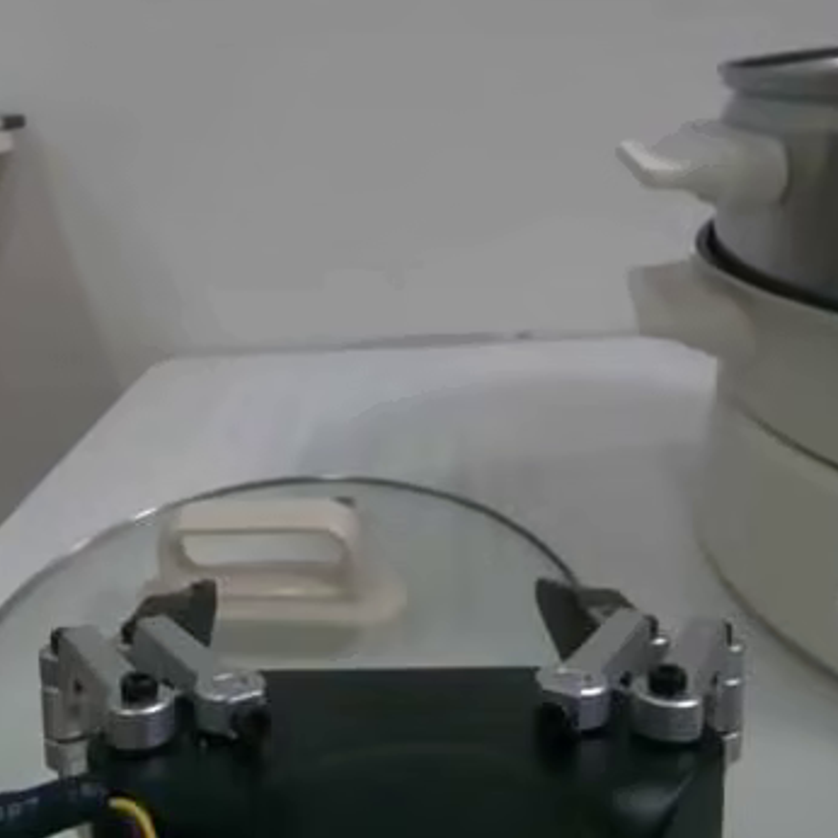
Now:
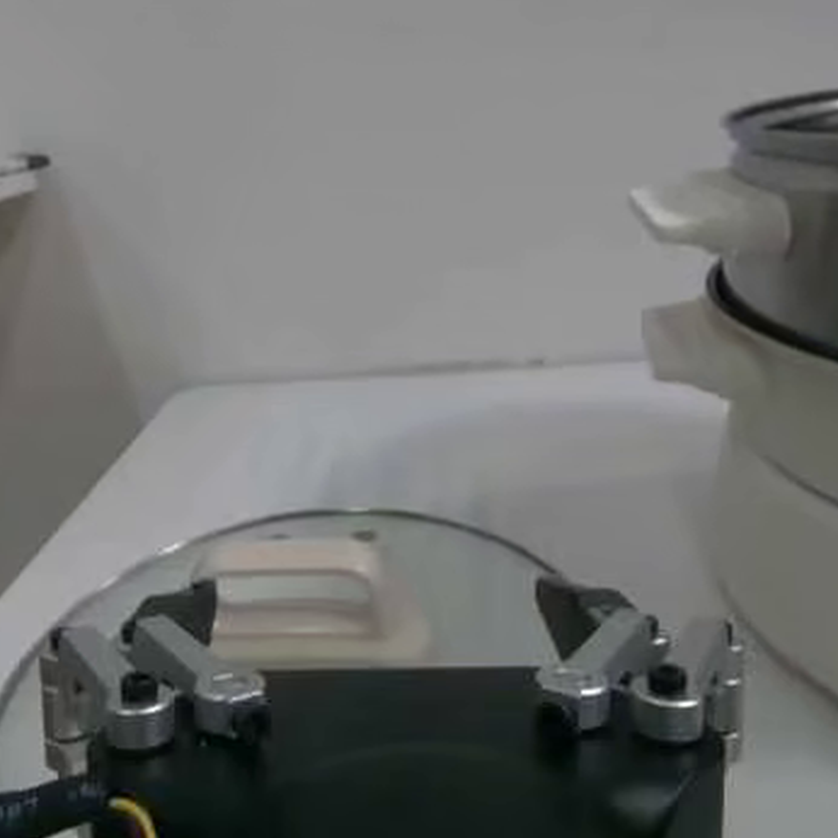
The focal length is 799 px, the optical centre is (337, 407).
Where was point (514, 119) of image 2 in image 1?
[504, 85]
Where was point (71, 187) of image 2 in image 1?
[48, 149]
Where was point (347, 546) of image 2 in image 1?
[323, 507]
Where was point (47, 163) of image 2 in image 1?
[22, 124]
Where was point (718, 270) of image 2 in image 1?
[709, 228]
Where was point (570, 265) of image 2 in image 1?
[558, 236]
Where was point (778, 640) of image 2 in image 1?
[764, 607]
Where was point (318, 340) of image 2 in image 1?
[301, 310]
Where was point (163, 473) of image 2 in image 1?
[138, 441]
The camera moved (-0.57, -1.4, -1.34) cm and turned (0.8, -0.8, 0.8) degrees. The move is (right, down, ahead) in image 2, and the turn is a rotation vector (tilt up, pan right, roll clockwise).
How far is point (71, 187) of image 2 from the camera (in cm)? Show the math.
In image 1: (48, 149)
Lens distortion: small
With the camera's turn undone = (48, 149) rotated by (-0.8, 0.8, -0.8) degrees = (58, 166)
Parallax in y = 166 - 187 = -21 px
Pixels from centre = 166 - 407 = -241 px
Depth = (focal length * move down - pixels from centre * move ahead) / parallax = (799 * (-1.4) - (-241) * (-1.34)) / (-21) = (-1118.6 - 322.94) / (-21) = -1441.54 / (-21) = 68.6 cm
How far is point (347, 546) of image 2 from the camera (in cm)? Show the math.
In image 1: (323, 507)
Lens distortion: small
With the camera's turn undone = (323, 507) rotated by (-0.8, 0.8, -0.8) degrees = (336, 518)
Parallax in y = 518 - 546 = -28 px
Pixels from centre = 518 - 407 = 111 px
Depth = (focal length * move down - pixels from centre * move ahead) / parallax = (799 * (-1.4) - 111 * (-1.34)) / (-28) = (-1118.6 - (-148.74)) / (-28) = -969.86 / (-28) = 34.6 cm
